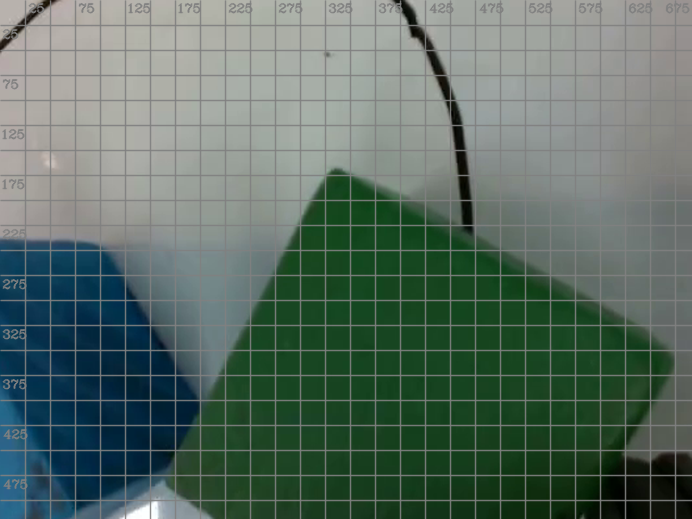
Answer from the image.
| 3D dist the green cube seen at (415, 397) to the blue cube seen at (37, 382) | 6.5 centimetres |
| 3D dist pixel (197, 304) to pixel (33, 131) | 5.6 centimetres |
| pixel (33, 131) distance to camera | 18.3 centimetres |
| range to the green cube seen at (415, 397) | 9.5 centimetres |
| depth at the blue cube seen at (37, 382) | 12.6 centimetres |
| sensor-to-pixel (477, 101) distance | 15.5 centimetres |
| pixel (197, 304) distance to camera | 16.9 centimetres |
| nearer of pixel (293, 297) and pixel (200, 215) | pixel (293, 297) |
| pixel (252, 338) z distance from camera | 10.1 centimetres |
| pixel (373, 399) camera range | 9.6 centimetres |
